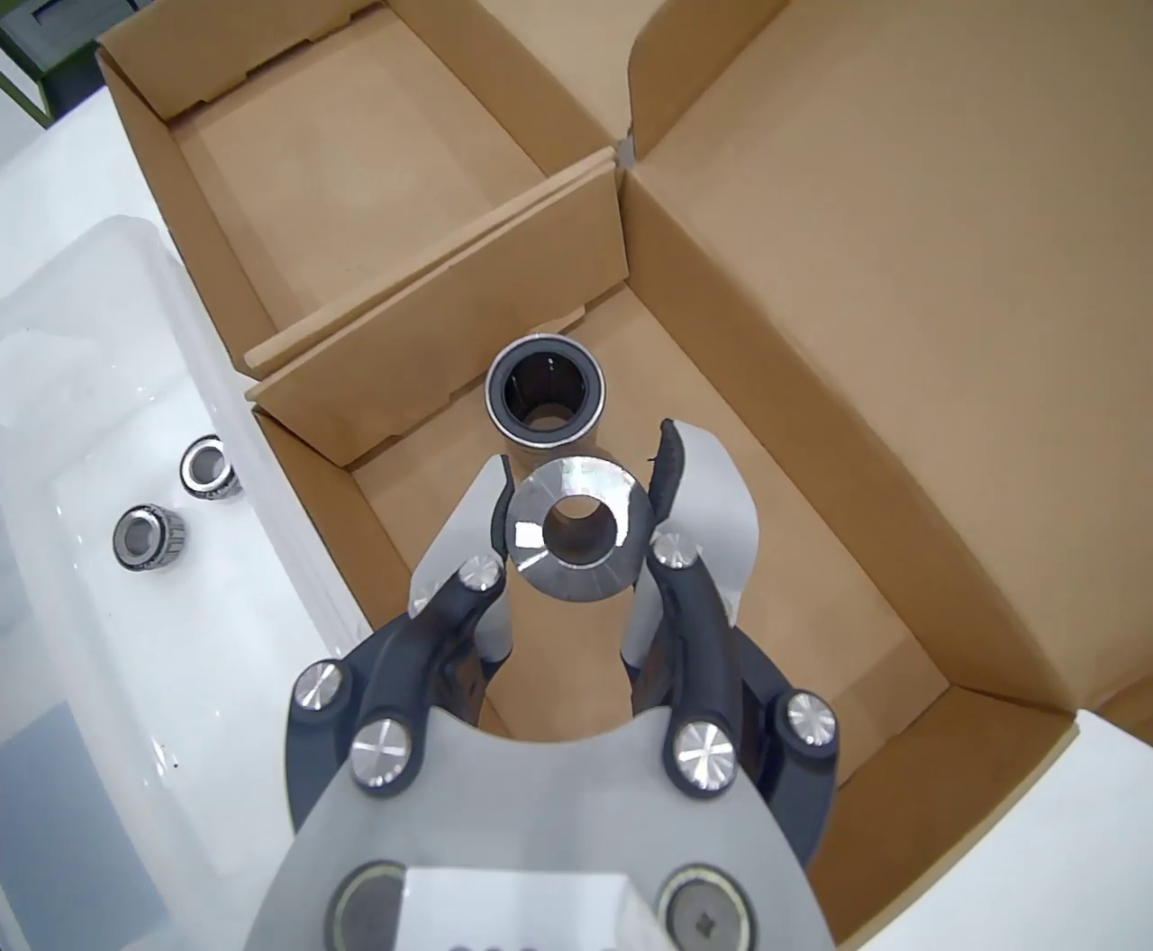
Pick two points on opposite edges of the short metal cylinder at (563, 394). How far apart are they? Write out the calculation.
Real span ≈ 4.9 cm
Opposite edges: (489, 411), (605, 385)
Apparent span = sqrt((605 - 489)^2 + (411 - 385)^2) = 119 px
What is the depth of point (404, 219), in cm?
27.6
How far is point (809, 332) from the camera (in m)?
0.174
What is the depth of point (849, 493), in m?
0.196
